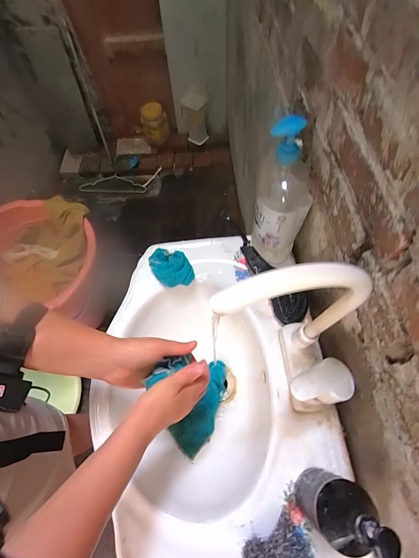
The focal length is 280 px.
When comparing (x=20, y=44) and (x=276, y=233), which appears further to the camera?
(x=20, y=44)

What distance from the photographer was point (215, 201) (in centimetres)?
161.9

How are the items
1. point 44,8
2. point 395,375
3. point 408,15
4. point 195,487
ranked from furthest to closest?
point 44,8, point 195,487, point 395,375, point 408,15

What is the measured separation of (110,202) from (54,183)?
373mm

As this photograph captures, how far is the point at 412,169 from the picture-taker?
25.4 centimetres

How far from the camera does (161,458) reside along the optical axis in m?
0.492

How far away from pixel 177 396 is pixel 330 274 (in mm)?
237

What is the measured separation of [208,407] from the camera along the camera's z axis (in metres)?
0.542

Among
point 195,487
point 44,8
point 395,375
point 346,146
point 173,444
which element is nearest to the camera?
point 395,375

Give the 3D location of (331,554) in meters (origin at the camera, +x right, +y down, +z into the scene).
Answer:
(0.167, 0.379, 0.377)

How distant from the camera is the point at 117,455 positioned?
29.5 centimetres

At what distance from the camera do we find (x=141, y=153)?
5.995 feet

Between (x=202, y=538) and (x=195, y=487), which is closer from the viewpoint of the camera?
(x=202, y=538)

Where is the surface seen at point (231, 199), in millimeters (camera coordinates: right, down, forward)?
(128, -472, 1623)

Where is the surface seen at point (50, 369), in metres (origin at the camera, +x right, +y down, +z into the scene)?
(-0.183, 0.105, 0.317)

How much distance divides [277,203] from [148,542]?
1.792 ft

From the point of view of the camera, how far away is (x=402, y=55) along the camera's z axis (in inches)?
9.82

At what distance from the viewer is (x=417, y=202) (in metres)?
0.253

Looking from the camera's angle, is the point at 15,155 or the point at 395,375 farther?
the point at 15,155

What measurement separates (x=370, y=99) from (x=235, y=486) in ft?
1.848

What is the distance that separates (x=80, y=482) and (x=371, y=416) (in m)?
0.350

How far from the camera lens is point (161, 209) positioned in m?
1.680

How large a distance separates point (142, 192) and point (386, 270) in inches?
64.92
